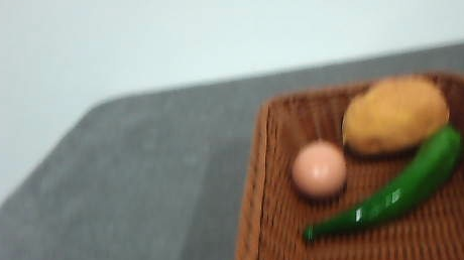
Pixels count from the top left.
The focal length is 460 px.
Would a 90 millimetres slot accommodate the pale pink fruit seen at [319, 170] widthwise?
yep
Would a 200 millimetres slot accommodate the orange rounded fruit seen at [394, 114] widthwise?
yep
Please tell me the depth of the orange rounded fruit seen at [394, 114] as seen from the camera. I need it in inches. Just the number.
14.6
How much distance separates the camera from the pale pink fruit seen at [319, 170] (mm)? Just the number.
347
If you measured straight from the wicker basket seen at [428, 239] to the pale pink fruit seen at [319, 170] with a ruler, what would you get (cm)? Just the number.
9.2
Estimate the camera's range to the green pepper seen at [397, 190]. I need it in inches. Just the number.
12.8
